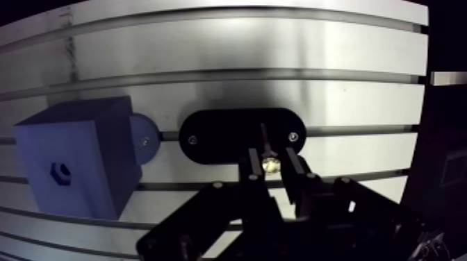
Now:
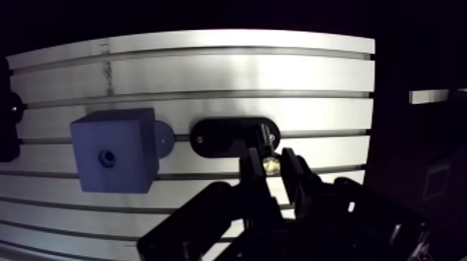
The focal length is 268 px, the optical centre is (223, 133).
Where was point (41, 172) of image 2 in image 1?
[10, 176]
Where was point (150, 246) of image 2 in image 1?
on the gripper
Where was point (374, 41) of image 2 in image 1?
[428, 9]
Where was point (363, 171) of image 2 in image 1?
[405, 177]
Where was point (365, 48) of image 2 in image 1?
[415, 18]
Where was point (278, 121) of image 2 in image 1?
[303, 113]
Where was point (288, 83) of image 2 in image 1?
[318, 60]
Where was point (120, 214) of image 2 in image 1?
[100, 228]
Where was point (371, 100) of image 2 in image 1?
[422, 86]
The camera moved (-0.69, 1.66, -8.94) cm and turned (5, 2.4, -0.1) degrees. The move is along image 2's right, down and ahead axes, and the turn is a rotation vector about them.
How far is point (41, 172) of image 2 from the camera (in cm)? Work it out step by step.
Same point in image 1: (10, 176)
Lens distortion: too large to triangulate
Depth ≈ 32.1 cm
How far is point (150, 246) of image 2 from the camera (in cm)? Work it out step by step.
Same point in image 1: it moves with the camera, so can't triangulate
Depth ≈ 8.9 cm
